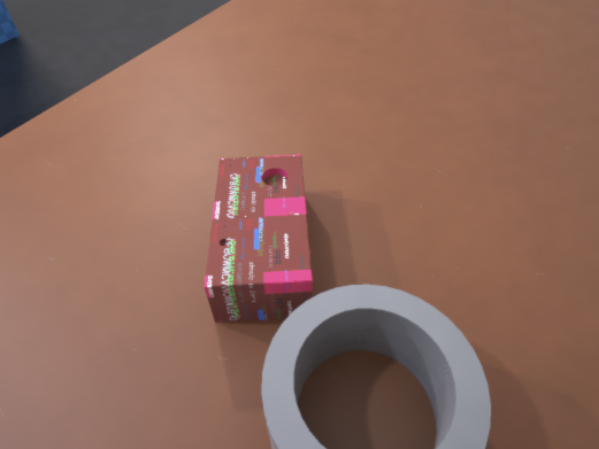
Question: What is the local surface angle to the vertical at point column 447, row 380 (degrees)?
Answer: around 1 degree

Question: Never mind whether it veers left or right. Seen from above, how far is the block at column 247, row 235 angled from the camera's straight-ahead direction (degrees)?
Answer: around 1 degree

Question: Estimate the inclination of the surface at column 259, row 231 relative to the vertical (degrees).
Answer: around 90 degrees

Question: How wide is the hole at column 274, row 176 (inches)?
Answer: around 0.8 in

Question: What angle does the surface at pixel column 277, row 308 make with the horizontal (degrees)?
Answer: around 90 degrees

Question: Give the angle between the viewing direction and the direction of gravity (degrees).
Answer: around 41 degrees

